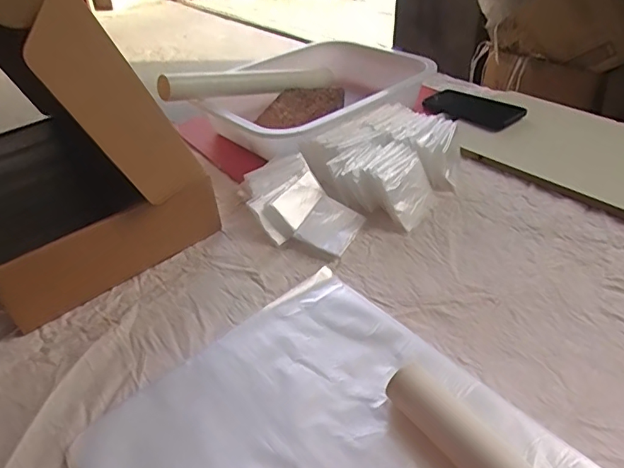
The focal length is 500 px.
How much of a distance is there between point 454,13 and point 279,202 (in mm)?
1555

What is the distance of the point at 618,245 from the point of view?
59.1 cm

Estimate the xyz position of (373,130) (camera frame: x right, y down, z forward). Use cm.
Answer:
(8.8, -14.8, 71.2)

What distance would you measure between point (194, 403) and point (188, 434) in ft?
0.093

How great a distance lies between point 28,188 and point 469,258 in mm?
541

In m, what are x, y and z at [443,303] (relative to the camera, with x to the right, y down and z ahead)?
(0.141, 0.075, 0.535)

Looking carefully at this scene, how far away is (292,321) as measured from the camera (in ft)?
1.686

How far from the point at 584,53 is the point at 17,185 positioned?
4.740 feet

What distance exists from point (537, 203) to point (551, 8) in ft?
3.562

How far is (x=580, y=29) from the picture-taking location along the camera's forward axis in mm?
1413

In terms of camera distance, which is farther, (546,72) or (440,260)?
(546,72)

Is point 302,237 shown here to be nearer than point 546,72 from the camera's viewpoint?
Yes

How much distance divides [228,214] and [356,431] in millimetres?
360

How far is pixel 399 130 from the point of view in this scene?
28.06 inches

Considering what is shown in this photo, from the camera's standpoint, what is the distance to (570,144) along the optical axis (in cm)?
76.4

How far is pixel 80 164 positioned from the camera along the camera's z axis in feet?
1.982

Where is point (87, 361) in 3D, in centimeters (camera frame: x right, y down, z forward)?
(-22.1, 12.5, 49.2)

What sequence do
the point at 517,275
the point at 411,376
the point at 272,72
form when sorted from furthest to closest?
1. the point at 272,72
2. the point at 517,275
3. the point at 411,376

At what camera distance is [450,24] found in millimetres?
1880

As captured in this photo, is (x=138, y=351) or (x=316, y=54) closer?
(x=138, y=351)

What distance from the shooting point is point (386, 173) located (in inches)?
25.18

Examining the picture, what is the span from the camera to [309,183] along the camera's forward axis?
651 mm

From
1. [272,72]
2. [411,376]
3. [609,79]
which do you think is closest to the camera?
[411,376]
